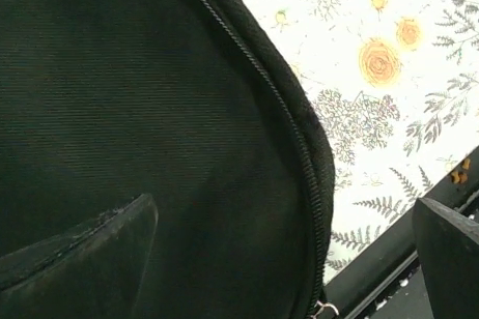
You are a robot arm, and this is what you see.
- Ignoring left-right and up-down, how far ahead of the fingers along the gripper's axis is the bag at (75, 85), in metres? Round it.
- The gripper's remaining advance to be level with the bag at (75, 85) is 0.04 metres.
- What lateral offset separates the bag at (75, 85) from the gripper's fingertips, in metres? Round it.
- Compared with the fingertips, the bag at (75, 85) sits off to the side by 0.08 metres to the left.
